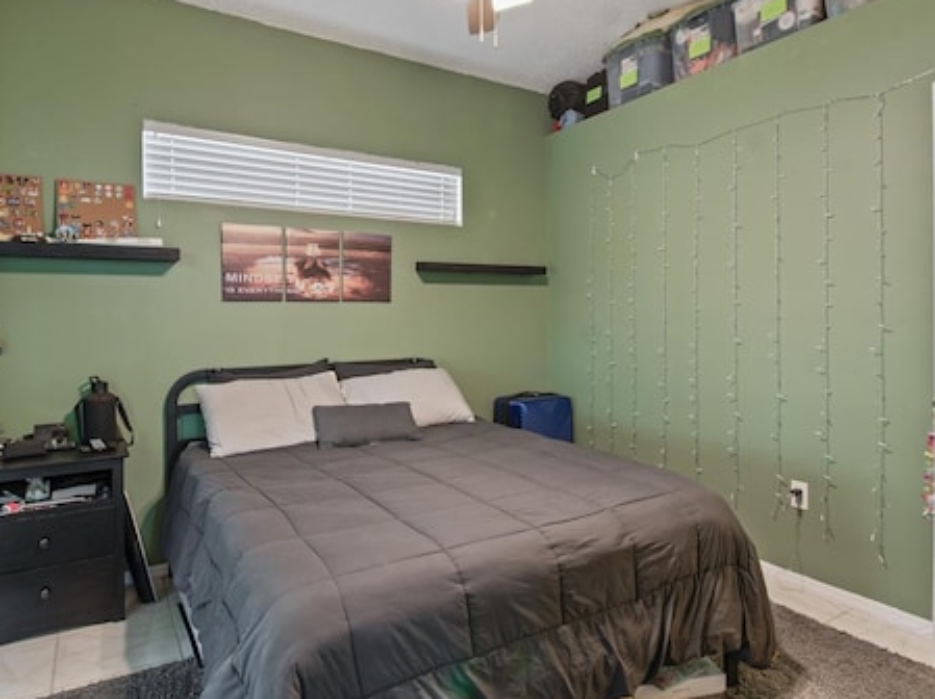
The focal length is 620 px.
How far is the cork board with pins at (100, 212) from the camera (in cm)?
283.8
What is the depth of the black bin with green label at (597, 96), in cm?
386.5
